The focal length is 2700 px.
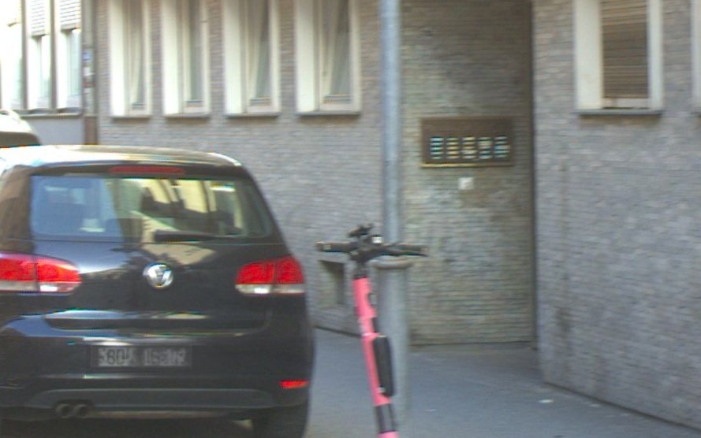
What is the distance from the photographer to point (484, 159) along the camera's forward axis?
17.9m

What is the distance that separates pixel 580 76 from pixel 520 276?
306 centimetres

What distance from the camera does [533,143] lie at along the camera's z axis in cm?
1794

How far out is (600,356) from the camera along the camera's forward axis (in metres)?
14.9

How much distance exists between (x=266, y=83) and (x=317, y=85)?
4.94ft

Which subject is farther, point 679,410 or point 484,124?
point 484,124

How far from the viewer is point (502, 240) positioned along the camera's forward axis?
17.9m

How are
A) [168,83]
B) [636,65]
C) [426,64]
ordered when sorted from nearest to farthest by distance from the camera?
[636,65] < [426,64] < [168,83]

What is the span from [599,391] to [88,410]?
353 cm

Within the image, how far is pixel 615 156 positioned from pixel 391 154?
4.04 meters

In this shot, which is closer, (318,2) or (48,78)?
(318,2)

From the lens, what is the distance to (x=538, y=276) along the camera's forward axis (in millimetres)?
17929

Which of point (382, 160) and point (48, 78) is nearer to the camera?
point (382, 160)

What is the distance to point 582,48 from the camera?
14992mm

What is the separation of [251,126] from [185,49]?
1893mm

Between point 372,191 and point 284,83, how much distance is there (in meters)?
2.72

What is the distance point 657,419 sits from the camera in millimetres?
14049

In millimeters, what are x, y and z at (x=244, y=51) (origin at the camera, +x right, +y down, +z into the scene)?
(-847, -1335, 21684)

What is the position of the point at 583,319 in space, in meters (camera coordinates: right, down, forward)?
(1.30, 0.56, 15.22)

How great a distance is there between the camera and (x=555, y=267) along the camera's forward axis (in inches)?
706

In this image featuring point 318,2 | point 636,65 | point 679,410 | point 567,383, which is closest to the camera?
point 679,410

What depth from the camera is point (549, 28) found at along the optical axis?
706 inches

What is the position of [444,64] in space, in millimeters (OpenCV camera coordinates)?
(618, -1014, 17821)
